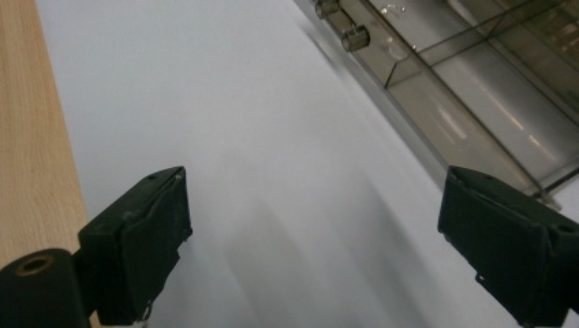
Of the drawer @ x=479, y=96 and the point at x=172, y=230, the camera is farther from the drawer @ x=479, y=96.
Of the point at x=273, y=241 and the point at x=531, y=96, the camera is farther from the point at x=531, y=96.
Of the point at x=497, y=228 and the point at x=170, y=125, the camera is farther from the point at x=170, y=125.
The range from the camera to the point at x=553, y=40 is 16.2 cm.
